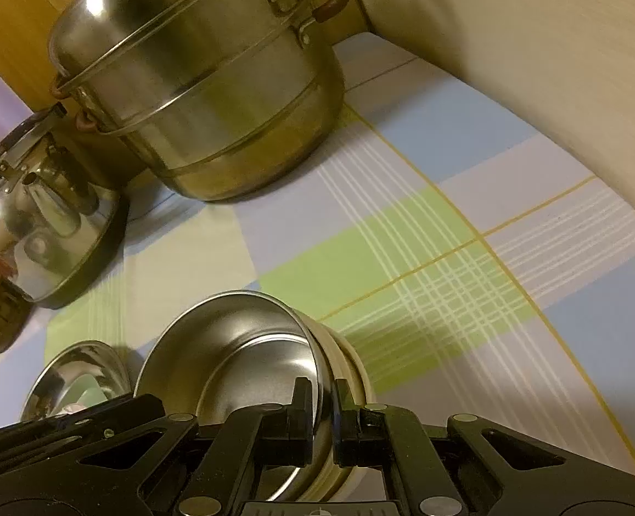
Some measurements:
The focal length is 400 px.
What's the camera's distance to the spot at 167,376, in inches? about 7.4 inches
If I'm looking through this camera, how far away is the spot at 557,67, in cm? about 26.3 centimeters
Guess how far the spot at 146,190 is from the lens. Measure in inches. about 22.5 inches
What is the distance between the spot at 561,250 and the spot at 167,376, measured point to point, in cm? about 26.7 centimeters
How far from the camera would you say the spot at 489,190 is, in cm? about 31.4 centimeters
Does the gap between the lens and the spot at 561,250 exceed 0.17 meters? yes
